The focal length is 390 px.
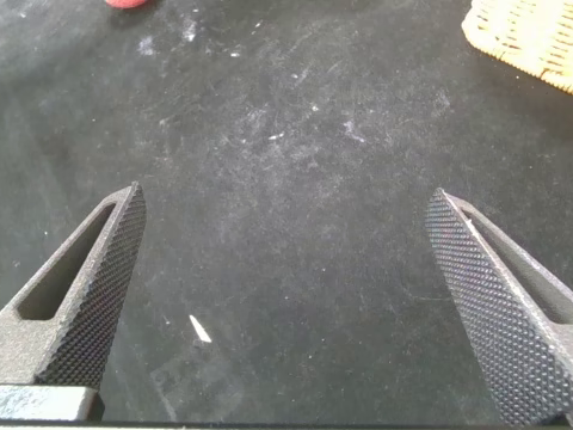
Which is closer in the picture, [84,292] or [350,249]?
[84,292]

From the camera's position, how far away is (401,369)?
213 mm

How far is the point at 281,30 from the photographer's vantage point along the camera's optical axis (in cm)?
33.7

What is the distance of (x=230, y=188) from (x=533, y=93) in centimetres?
20.6

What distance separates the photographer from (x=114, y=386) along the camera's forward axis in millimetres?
252

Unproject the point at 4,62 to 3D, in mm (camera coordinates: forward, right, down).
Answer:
(440, -340, -184)

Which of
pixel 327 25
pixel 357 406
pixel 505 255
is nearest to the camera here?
pixel 505 255

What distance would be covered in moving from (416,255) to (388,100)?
0.114m

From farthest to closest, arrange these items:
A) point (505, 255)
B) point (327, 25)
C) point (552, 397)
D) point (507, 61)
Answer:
point (327, 25)
point (507, 61)
point (505, 255)
point (552, 397)

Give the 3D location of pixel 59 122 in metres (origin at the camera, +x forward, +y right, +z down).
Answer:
(0.371, -0.228, -0.093)

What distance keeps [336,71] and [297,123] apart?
0.052 meters

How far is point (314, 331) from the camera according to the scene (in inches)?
9.18

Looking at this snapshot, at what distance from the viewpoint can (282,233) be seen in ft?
0.863

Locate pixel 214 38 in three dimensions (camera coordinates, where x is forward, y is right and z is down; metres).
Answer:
(0.356, -0.067, -0.163)

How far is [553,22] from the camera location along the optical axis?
22.3 cm

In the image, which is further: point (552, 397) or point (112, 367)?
point (112, 367)

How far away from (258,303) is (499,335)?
6.73 inches

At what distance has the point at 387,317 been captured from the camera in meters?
0.226

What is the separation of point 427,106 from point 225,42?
190mm

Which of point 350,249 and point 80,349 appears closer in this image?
point 80,349

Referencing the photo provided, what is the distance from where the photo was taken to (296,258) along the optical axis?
254 millimetres

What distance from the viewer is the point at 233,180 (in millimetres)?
290

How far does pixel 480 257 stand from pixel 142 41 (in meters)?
0.390
